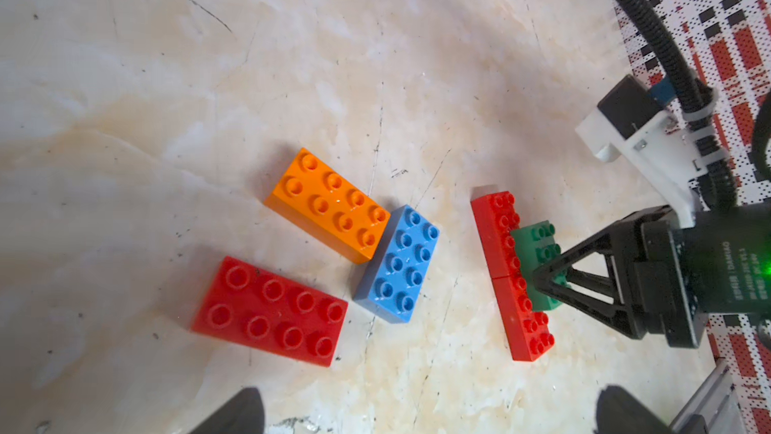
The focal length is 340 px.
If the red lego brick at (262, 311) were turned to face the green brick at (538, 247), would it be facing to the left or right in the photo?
right
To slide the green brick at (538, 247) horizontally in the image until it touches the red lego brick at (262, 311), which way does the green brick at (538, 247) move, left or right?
left
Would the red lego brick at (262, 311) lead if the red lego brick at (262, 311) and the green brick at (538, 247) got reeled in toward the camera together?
yes
